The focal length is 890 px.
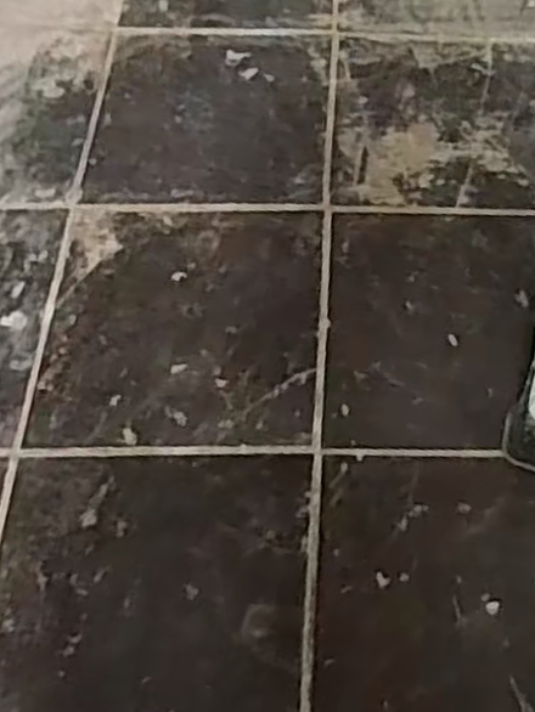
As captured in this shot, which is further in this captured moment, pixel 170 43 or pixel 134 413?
pixel 170 43

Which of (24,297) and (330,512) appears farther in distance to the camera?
(24,297)

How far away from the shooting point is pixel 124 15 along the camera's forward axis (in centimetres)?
125.1

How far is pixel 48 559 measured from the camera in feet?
3.035

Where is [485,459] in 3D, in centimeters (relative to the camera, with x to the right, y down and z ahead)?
(22.5, 10.6, 90.5)

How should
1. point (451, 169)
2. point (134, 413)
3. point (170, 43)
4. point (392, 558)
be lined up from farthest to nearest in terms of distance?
point (170, 43) → point (451, 169) → point (134, 413) → point (392, 558)

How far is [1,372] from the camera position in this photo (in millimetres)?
1020

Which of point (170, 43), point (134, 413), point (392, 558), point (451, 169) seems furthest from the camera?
point (170, 43)

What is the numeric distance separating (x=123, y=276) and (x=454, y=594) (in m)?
0.511

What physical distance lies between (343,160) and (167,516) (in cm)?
47.4

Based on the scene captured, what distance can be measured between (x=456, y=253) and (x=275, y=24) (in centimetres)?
45.5

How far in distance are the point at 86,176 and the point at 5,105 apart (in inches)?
6.64

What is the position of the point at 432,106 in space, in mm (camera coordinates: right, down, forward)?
(217, -332, 1129)

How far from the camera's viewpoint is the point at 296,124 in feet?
3.717

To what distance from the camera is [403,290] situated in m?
1.005

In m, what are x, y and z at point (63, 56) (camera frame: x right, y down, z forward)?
(-0.274, -0.411, 1.229)

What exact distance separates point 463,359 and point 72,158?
56.3cm

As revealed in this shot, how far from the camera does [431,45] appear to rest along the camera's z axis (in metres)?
1.175

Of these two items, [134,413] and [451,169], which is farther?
[451,169]

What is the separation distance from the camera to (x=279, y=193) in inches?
42.62

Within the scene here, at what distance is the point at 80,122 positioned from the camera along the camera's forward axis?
46.57 inches

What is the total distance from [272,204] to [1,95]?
409mm

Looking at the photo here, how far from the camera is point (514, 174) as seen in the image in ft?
3.486
